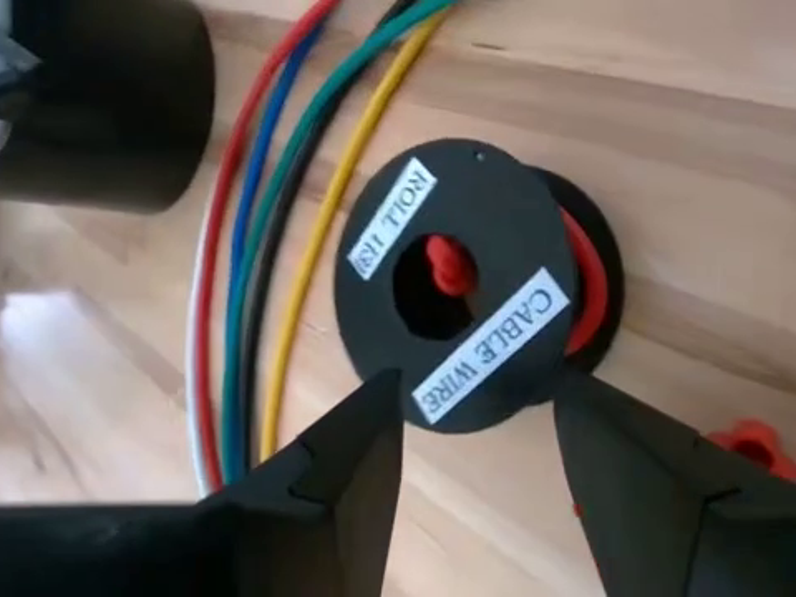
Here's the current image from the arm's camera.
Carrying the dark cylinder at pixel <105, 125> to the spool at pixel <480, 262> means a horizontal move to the right in the frame.
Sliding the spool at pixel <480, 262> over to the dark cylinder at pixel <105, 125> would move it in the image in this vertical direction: up.
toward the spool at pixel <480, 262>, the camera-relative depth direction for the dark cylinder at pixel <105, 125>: closer
